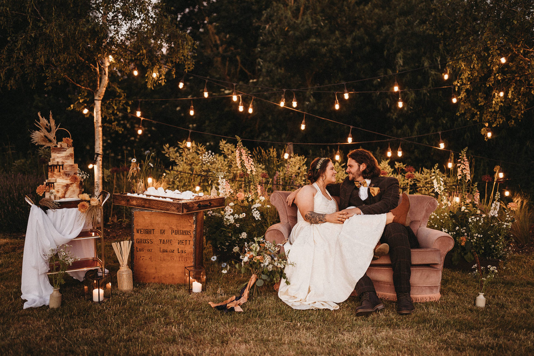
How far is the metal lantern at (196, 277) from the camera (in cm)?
392.4
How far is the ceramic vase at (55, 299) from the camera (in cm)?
341.4
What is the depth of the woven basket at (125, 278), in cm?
385.5
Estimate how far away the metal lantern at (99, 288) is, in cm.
362.5
